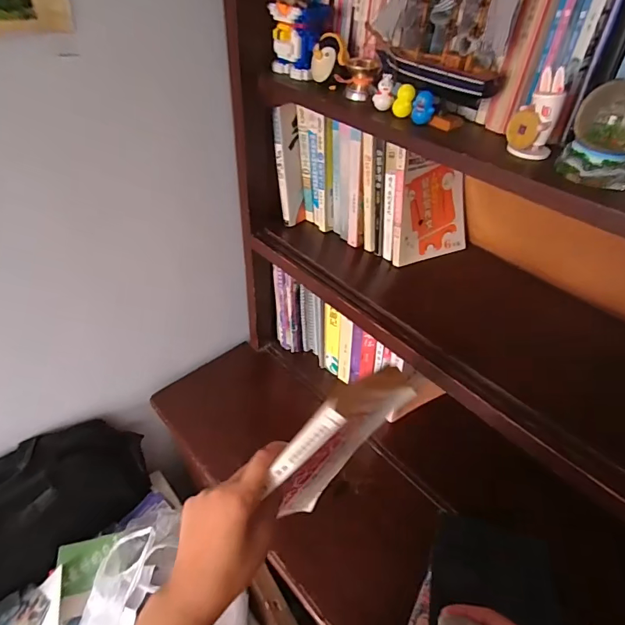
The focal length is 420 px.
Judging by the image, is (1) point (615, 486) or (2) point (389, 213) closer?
(1) point (615, 486)

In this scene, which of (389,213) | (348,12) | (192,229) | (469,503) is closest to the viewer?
(348,12)

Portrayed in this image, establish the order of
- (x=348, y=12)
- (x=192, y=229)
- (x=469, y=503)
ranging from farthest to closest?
(x=192, y=229) > (x=469, y=503) > (x=348, y=12)

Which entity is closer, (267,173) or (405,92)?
(405,92)

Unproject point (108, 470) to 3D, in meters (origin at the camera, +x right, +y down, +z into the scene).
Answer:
(-0.442, 0.343, 0.905)

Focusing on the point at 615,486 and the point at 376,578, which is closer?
the point at 615,486

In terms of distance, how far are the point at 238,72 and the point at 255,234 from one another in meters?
0.256

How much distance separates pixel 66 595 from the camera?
740 mm

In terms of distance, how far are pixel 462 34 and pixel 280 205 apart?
1.322 feet

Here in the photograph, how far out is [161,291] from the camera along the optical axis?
0.923 metres

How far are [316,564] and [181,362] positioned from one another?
20.55 inches

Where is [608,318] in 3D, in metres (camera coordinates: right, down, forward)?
(0.469, 0.009, 0.660)

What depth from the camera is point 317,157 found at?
70.1cm

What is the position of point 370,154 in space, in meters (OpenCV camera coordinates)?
(0.090, -0.243, 0.642)

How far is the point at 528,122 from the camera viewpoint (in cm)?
41.7

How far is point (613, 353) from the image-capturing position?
2.161 ft

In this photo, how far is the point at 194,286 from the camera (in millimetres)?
946

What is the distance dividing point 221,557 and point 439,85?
51.3cm

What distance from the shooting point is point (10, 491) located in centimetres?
69.8

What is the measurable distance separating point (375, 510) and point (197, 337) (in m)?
0.539

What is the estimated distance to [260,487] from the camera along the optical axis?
1.275ft

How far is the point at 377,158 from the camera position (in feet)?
2.098

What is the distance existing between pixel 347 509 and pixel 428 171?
587 millimetres
